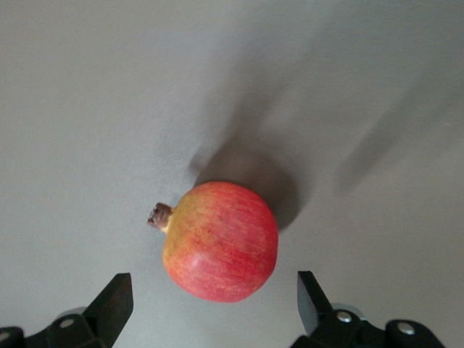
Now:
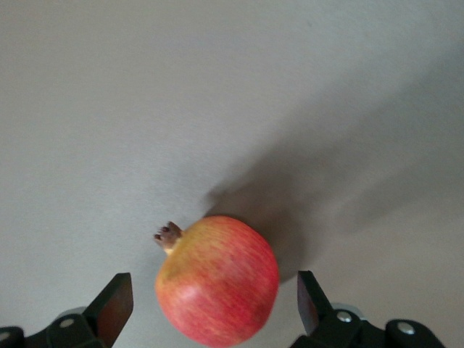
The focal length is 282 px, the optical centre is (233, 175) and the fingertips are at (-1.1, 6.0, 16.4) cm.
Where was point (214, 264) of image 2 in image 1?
[205, 229]
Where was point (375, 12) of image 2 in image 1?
out of view
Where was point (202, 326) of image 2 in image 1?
[213, 287]
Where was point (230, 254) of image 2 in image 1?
[218, 215]
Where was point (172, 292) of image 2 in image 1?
[177, 265]
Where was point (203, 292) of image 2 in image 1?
[202, 257]
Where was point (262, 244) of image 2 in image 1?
[249, 197]
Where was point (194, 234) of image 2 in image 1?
[182, 207]
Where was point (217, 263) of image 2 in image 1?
[207, 227]
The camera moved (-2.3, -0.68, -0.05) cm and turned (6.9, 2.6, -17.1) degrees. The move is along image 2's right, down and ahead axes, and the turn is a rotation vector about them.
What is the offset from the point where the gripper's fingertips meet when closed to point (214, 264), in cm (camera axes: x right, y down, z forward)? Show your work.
Match in image 1: (205, 229)
Lens distortion: small
Corrected for the turn = (205, 229) rotated by (-6.9, -2.6, 17.1) degrees = (171, 252)
Disparity in x = 171 - 214 = -43 px
Pixels from centre = 171 - 233 = -62 px
Depth = (focal length * move right - pixels from centre * move ahead) / disparity = (282 * (-2.3) - (-62) * (-0.05)) / (-43) = (-648.6 - 3.1) / (-43) = -651.7 / (-43) = 15.2 cm
Right of the camera = (x - centre x) * depth / focal length = (214 - 233) * 15.2 / 282 = -1.0 cm
Down from the camera = (y - centre y) * depth / focal length = (264 - 175) * 15.2 / 282 = 4.8 cm
Offset = (right, down, depth) - fingertips = (-1.0, 4.8, 15.2) - (-1.1, 6.0, 16.4) = (0.1, -1.2, -1.2) cm
Would closing now pinch that exact spot? maybe
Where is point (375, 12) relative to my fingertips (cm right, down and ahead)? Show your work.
Match in image 1: out of view, so can't triangulate
Depth by eye: about 15.2 cm
Right of the camera = (x - centre x) * depth / focal length = (375 - 233) * 15.2 / 282 = 7.7 cm
Down from the camera = (y - centre y) * depth / focal length = (12 - 175) * 15.2 / 282 = -8.8 cm
Offset = (right, down, depth) - fingertips = (7.7, -8.8, 15.2) - (-1.1, 6.0, 16.4) = (8.8, -14.8, -1.2) cm
Would closing now pinch that exact spot? no
